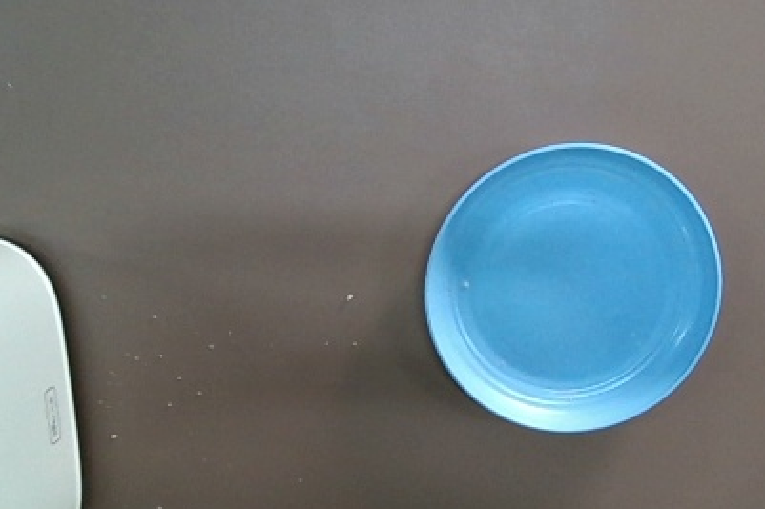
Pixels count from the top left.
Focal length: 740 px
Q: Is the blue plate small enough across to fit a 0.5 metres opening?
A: Yes
